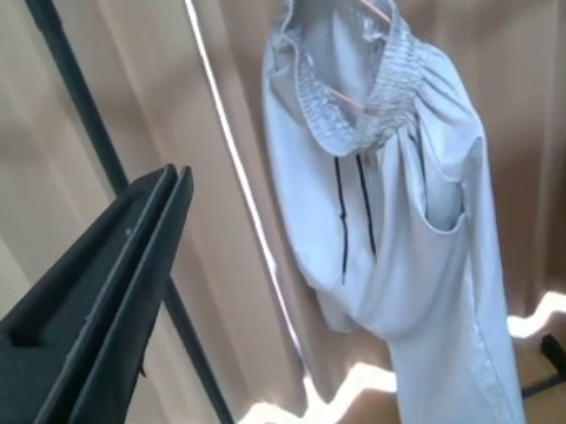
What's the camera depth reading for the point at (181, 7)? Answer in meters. 0.742 m.
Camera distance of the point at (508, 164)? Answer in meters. 1.010 m.
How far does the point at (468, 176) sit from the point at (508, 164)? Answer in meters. 0.642 m.
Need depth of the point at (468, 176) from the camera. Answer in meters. 0.439 m.
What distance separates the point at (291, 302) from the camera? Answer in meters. 1.104 m.
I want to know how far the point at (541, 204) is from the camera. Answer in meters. 1.093 m.
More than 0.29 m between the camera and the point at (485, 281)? Yes.
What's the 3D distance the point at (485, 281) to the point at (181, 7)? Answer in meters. 0.531 m.
